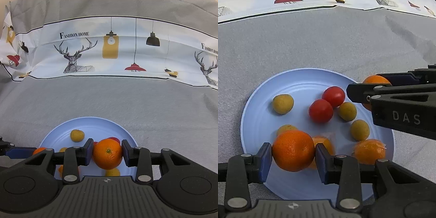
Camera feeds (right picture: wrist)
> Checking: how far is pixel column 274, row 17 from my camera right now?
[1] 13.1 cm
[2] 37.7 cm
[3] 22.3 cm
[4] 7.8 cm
[2]
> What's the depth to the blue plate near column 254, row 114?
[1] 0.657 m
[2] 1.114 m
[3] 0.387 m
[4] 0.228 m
[4]
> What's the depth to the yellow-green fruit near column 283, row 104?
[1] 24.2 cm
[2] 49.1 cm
[1]
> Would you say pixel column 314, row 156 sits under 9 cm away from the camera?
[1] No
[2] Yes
[1]
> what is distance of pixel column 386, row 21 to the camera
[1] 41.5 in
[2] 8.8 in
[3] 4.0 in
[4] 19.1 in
[4]
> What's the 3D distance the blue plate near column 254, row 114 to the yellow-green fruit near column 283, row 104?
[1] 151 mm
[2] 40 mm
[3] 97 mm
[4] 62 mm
[2]
